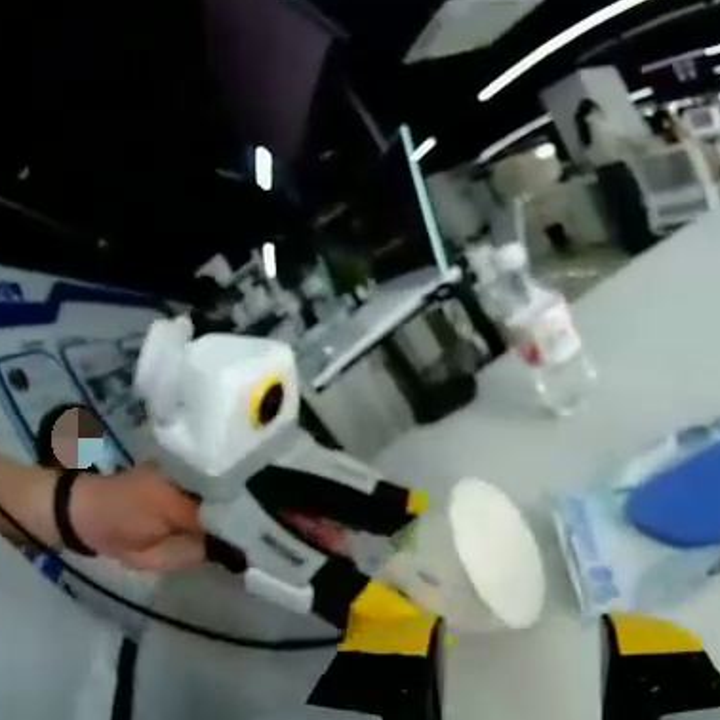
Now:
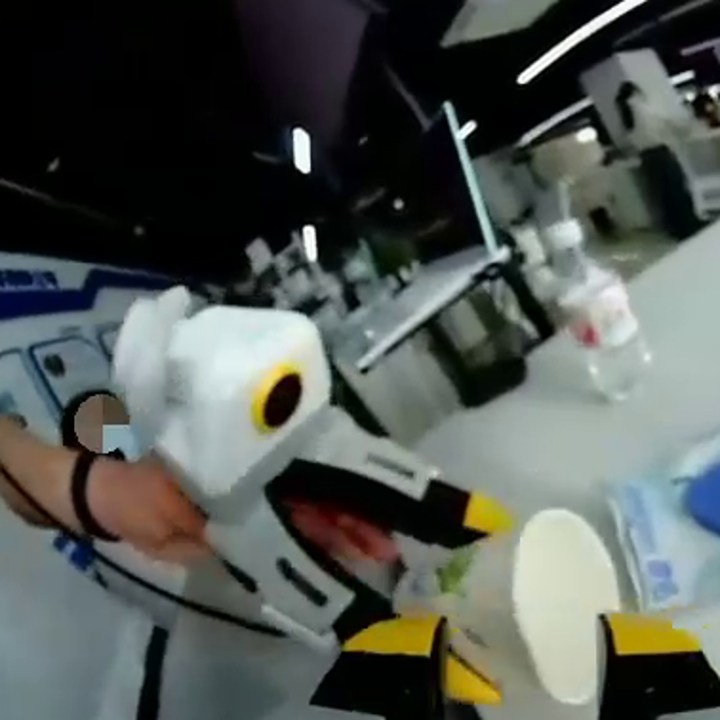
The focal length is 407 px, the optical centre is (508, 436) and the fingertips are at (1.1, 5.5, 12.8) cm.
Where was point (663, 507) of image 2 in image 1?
[605, 517]
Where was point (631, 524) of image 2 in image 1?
[572, 532]
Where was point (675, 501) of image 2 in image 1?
[616, 511]
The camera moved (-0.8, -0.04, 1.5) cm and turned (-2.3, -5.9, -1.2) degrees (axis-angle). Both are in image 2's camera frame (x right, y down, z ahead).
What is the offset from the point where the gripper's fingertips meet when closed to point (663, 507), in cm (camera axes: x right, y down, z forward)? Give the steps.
In image 1: (605, 517)
Lens distortion: too large to triangulate
Estimated depth ≈ 25.1 cm
Right of the camera ≈ 10.2 cm
Down from the camera ≈ 4.7 cm
Offset = (right, down, depth) − fingertips = (10.2, 4.7, 25.1) − (1.1, 5.5, 12.8) = (9.1, -0.8, 12.3) cm
Is that point where the fingertips would close? no
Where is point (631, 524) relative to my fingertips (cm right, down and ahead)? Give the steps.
In image 1: (572, 532)
Lens distortion: too large to triangulate
Estimated depth ≈ 23.7 cm
Right of the camera ≈ 7.5 cm
Down from the camera ≈ 5.4 cm
Offset = (right, down, depth) − fingertips = (7.5, 5.4, 23.7) − (1.1, 5.5, 12.8) = (6.4, -0.1, 10.9) cm
Is that point where the fingertips would close? no
